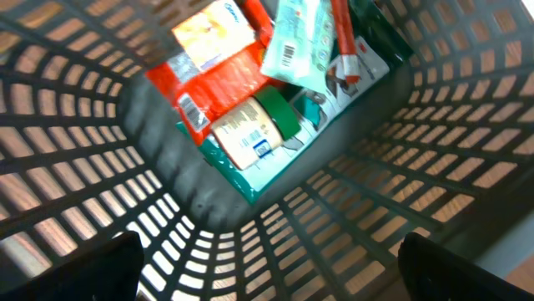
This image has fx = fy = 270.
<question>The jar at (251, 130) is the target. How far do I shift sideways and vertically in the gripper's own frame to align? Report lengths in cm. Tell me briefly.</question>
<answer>Move 1.8 centimetres left and 3.4 centimetres down.</answer>
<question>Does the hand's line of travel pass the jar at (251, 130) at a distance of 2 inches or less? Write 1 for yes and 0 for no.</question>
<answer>1</answer>
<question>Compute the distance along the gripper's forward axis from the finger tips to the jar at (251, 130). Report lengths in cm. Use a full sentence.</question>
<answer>The axial distance from the jaws to the jar at (251, 130) is 19.3 centimetres.</answer>
